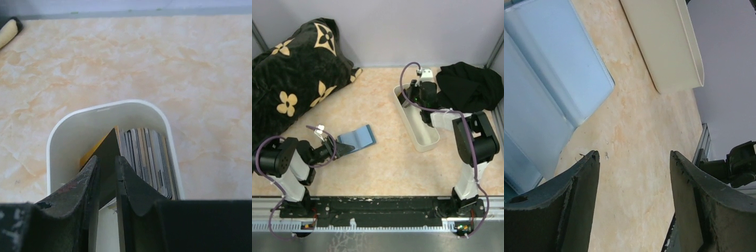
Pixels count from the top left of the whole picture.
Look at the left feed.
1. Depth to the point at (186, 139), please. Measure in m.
Looks like 0.258 meters.
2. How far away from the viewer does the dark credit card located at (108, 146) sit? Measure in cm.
Around 20.1 centimeters.
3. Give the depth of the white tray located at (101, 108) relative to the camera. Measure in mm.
I'd estimate 201 millimeters.
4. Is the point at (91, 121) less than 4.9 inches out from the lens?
no
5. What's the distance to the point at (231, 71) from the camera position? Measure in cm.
Looks like 28.1 centimeters.
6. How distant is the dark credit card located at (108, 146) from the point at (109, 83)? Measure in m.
roughly 0.129 meters
